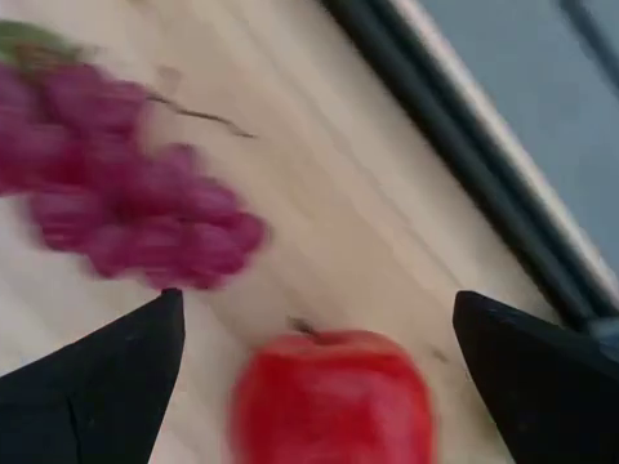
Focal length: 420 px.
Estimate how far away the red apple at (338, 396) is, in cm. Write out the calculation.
Physical size ≈ 7.3 cm
Opposite edges: (232, 396), (430, 396)
Apparent size = 430 − 232 = 198 px
Distance from the camera = focal length × physical size / apparent size = 420 × 7.3 / 198 = 15.5 cm
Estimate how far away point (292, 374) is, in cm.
14.8
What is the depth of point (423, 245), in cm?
21.3
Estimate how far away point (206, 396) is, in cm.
19.2
